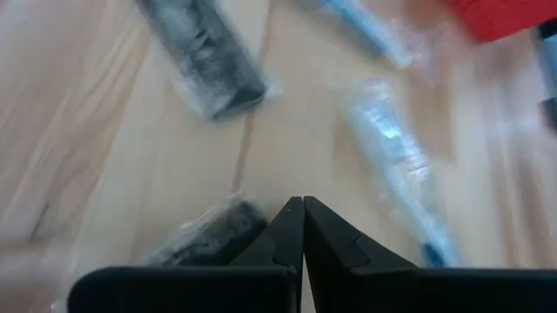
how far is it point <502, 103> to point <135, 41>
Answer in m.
about 0.251 m
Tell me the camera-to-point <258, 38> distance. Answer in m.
about 0.133 m
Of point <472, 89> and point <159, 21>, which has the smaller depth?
point <159, 21>
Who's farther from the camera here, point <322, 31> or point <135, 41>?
point <322, 31>
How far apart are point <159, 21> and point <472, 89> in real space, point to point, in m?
about 0.207 m
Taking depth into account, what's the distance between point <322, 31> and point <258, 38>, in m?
about 0.040 m
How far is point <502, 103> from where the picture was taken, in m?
about 0.215 m
